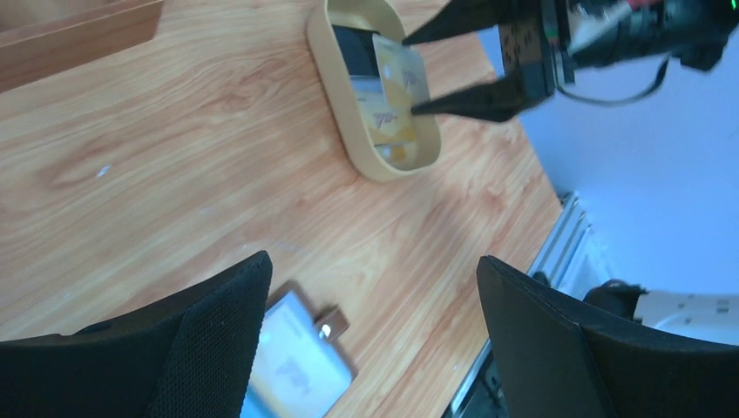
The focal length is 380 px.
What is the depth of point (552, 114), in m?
0.62
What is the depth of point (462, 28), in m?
0.29
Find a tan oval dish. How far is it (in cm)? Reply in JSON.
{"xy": [383, 22], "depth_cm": 41.0}
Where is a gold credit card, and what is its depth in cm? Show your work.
Location: (401, 69)
Edge pixels: (396, 42), (409, 107)
Size in pixels = √((409 − 396)² + (107 − 42)²) = 66 px
Physical size ≈ 5.2 cm
Distance from the camera = focal length × physical size ÷ size in pixels = 380 × 5.2 ÷ 66 = 29.9 cm
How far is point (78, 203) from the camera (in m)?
0.23
